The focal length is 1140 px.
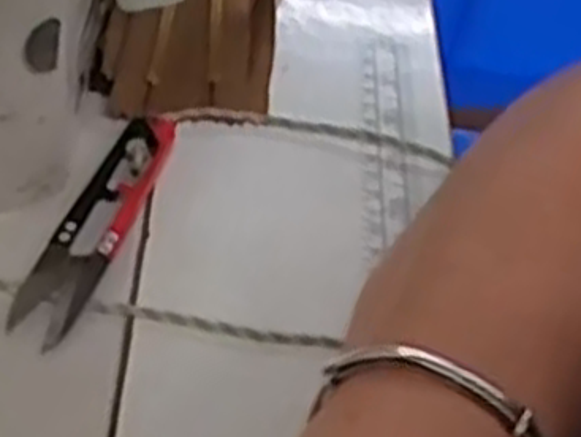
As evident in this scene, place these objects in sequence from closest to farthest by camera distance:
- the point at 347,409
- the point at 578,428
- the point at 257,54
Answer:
the point at 347,409 → the point at 578,428 → the point at 257,54

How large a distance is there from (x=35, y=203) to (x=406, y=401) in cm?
16.0

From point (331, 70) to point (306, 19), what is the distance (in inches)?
1.15

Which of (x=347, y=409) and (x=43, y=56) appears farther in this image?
(x=43, y=56)

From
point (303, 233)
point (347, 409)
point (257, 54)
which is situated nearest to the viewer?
point (347, 409)

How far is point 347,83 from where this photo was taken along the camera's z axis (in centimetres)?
45.4

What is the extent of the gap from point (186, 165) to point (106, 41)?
0.062m

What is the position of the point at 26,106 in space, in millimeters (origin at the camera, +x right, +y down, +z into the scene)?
(-82, -35, 348)

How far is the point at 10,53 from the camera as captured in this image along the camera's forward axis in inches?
13.06

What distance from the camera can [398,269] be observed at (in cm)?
32.3

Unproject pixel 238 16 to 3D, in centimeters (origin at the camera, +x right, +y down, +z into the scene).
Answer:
(-2.1, -8.0, 44.9)

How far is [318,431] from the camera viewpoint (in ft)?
0.896

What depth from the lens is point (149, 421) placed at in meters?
0.326

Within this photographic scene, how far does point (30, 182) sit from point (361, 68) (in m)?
0.153

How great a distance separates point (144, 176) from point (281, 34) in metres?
0.098

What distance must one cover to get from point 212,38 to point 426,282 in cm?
17.2

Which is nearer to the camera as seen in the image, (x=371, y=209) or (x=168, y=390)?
(x=168, y=390)

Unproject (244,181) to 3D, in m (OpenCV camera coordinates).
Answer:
(-0.016, -0.013, 0.406)

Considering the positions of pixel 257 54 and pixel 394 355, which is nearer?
pixel 394 355

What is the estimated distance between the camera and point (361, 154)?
427mm

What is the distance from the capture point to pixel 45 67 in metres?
0.338

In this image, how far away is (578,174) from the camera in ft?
1.042

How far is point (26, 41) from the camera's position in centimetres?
33.1
